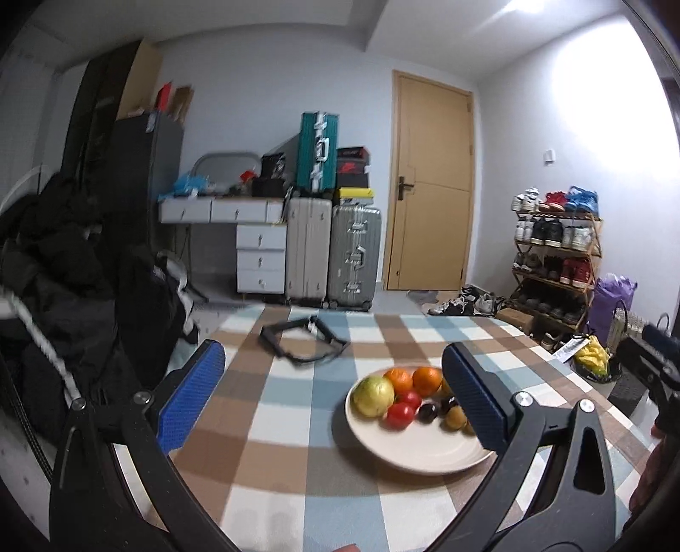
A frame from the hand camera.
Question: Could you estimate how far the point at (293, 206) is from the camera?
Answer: about 1.7 m

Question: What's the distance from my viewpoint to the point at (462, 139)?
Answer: about 2.2 m

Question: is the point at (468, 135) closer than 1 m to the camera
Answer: no

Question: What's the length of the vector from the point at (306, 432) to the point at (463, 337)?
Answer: about 0.4 m

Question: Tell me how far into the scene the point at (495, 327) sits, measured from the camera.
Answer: about 0.5 m

